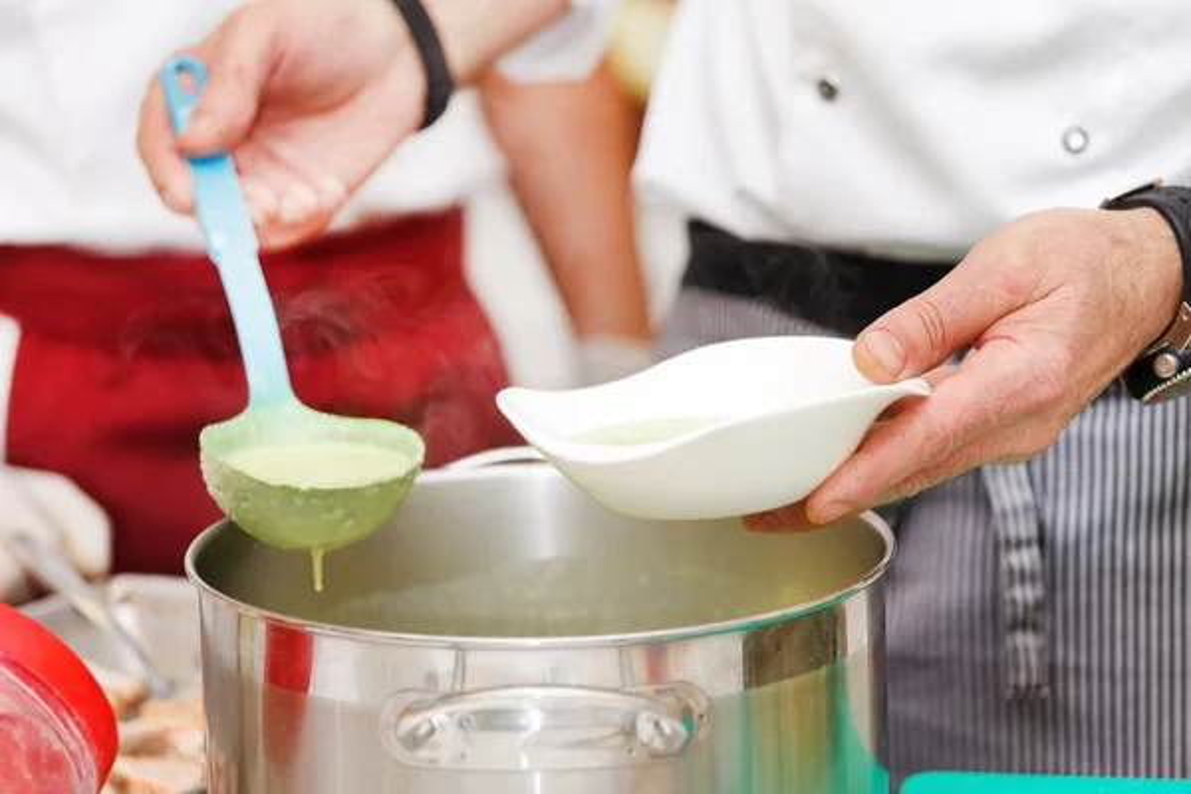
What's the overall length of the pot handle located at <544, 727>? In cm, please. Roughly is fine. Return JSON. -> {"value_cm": 12}
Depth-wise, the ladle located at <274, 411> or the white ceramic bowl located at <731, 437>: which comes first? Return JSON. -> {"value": "white ceramic bowl"}
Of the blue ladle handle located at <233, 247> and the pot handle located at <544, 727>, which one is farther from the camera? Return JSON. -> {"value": "blue ladle handle"}
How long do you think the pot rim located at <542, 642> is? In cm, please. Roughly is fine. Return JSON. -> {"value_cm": 25}
